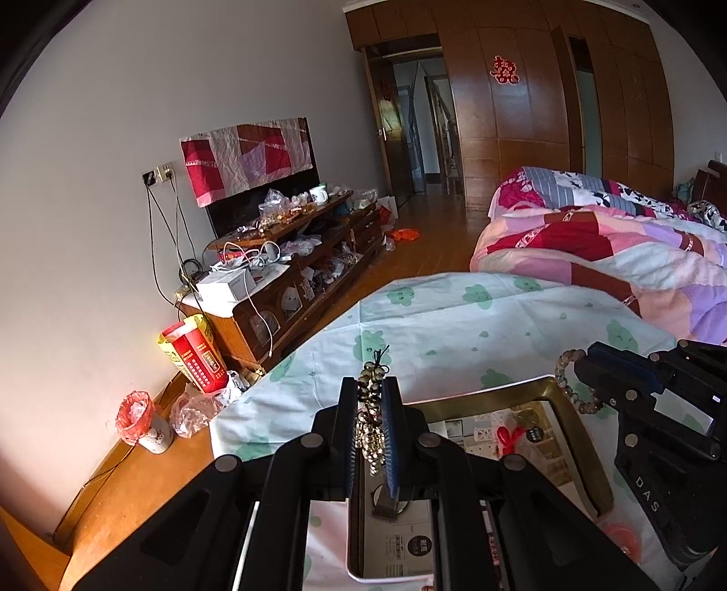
- How far does the camera sit from the open metal tin near 564,409?
- Close to 20 cm.
- Is the red box near 196,358 at a shallower depth than pixel 395,469? Answer yes or no.
- No.
- From the camera's point of view, which is nearer: pixel 165,321 or pixel 328,147?
- I'd say pixel 165,321.
- How far does pixel 294,187 lie from the point of view of this shot?
- Roughly 155 cm.
